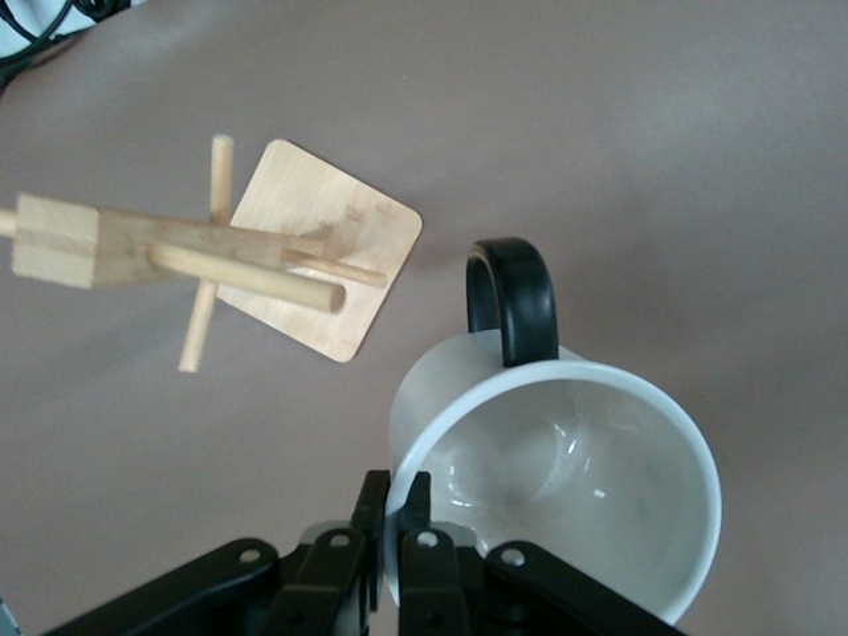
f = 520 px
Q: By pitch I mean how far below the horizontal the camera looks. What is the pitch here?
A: 83°
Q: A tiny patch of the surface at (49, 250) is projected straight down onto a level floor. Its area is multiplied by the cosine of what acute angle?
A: 3°
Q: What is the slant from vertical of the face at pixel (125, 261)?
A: 1°
